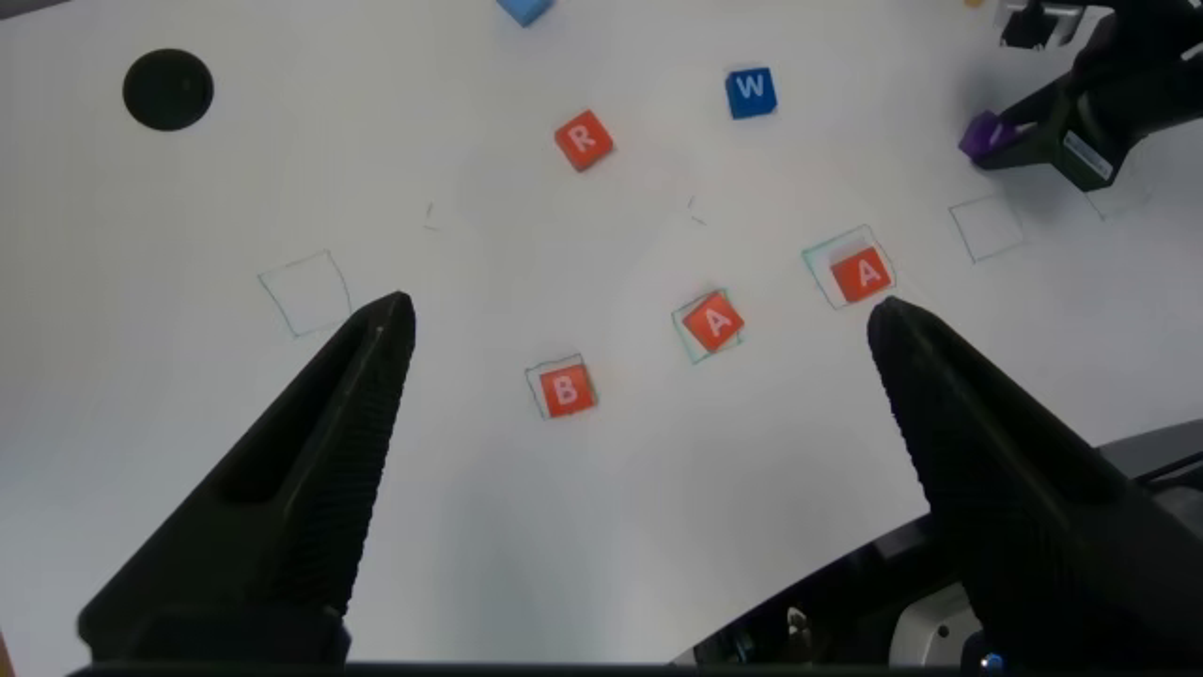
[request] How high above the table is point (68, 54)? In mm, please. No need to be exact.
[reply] 0 mm
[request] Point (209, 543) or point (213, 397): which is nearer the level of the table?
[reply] point (213, 397)
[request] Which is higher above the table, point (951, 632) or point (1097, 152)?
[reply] point (1097, 152)
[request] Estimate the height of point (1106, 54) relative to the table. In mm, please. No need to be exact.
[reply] 113 mm
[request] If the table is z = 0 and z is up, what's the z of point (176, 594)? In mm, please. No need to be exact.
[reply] 350 mm
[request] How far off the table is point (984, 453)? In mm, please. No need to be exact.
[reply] 337 mm
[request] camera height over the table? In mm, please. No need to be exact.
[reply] 422 mm
